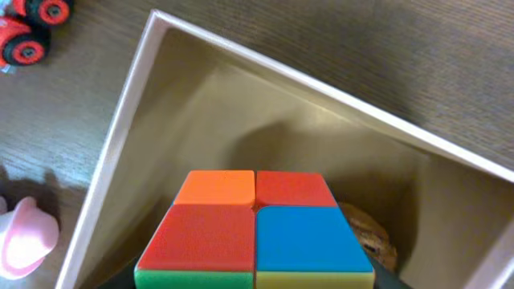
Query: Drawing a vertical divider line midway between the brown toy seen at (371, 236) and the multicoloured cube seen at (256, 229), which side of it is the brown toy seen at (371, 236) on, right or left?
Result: right
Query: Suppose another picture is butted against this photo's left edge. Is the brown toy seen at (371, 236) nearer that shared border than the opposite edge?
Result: no
